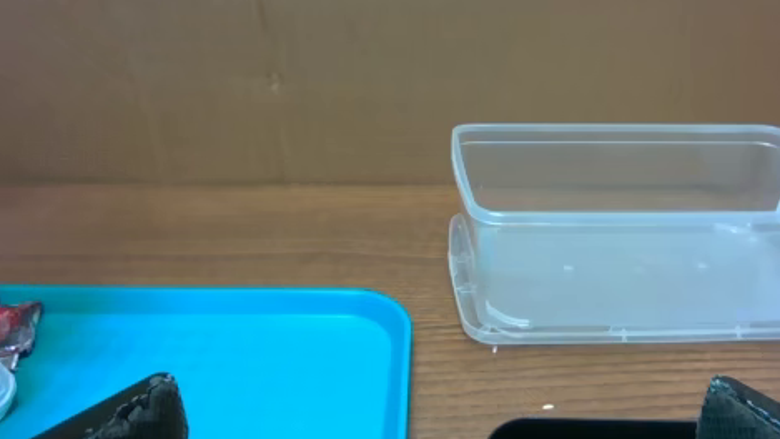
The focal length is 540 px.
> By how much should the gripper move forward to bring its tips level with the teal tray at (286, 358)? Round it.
Still 22 cm.
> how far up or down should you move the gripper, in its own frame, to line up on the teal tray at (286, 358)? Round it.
Move the gripper 18 cm down.
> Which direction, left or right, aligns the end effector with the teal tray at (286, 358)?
Should be left.
